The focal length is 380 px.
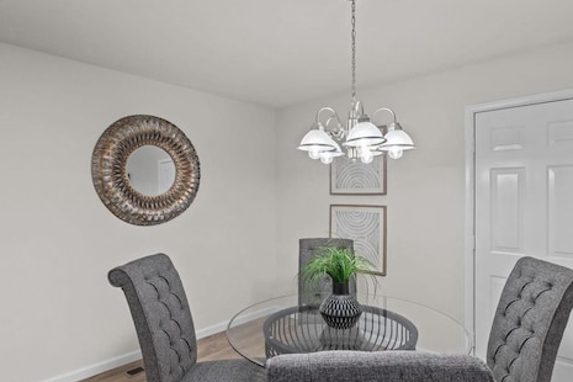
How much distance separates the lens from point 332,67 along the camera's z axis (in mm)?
2991

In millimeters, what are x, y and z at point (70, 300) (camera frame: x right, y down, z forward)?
(-1582, 808, 2899)

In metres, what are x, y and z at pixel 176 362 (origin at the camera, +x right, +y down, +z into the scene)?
(-0.53, 0.84, 1.87)

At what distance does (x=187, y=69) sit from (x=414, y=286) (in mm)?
2569

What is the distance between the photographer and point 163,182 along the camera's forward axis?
3426mm

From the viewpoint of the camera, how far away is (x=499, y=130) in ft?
8.94

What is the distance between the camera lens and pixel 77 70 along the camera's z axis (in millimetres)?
2961

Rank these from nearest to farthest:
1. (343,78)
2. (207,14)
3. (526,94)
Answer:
(207,14) → (526,94) → (343,78)

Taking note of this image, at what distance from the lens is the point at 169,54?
2803 millimetres

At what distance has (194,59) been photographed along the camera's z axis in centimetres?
290

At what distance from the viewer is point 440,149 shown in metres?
3.06

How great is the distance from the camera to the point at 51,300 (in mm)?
2805

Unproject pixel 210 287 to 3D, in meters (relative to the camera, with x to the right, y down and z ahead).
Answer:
(-0.75, 0.96, 3.80)

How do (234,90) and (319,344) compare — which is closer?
(319,344)

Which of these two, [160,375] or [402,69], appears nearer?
[160,375]

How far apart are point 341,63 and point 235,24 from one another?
0.94 m

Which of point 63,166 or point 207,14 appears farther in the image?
point 63,166

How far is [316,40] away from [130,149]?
1.73m

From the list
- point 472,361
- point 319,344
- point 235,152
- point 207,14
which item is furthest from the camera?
point 235,152

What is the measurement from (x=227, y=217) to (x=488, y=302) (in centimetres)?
249

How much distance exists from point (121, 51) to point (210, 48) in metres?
0.61

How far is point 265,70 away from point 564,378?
10.0 ft

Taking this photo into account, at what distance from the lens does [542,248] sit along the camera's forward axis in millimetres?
2501
